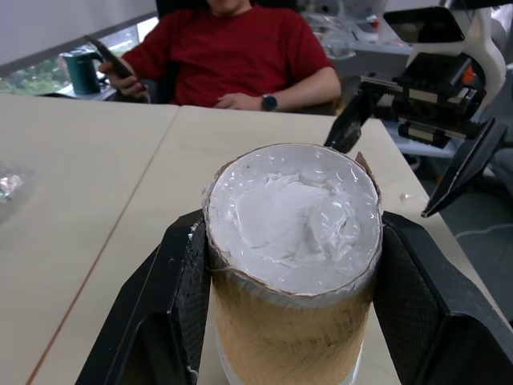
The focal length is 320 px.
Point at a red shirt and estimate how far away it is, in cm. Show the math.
Position in the image: (236, 53)
Edge pixels: (129, 62), (322, 50)
Apparent size = √((322 - 129)² + (62 - 50)²) = 193 px
Real size ≈ 55.4 cm
Distance = focal length × real size / apparent size = 320 × 55.4 / 193 = 91.9 cm
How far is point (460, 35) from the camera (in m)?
0.185
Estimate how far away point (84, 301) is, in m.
0.261
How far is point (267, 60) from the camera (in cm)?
87.1
